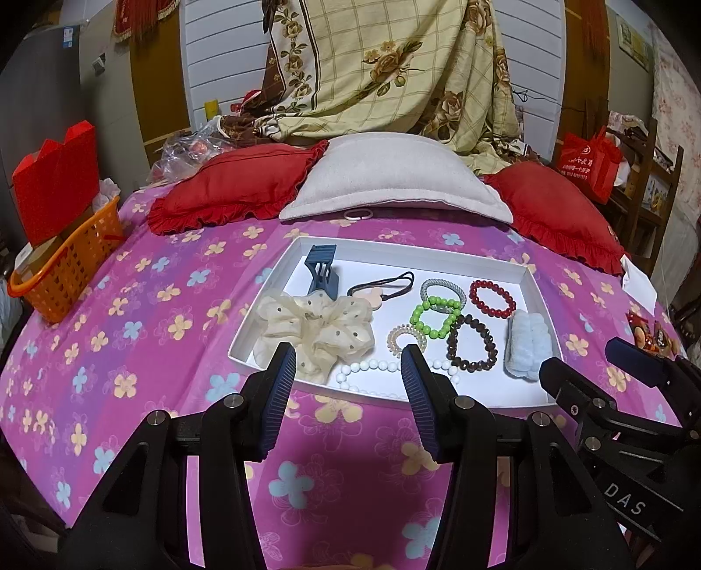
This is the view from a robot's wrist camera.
Q1. What's the range from the camera to the point at (492, 144)? I need it in cm. A rough figure will do.
A1. 86 cm

Q2. I'd like to know the distance between the point at (492, 144) and the point at (394, 198). I need it in cm. A rough figure will do.
A2. 78 cm

Q3. How far back from the lens is the point at (408, 373)? I need it in cm. A rough figure will do.
A3. 11 cm

Q4. How far is the point at (331, 465) to the point at (433, 350)? I need it in cm. A rough figure will do.
A4. 15 cm

Q5. how far away is the point at (237, 76) from the camera in this shot
I need it in cm. A rough figure will do.
A5. 83 cm

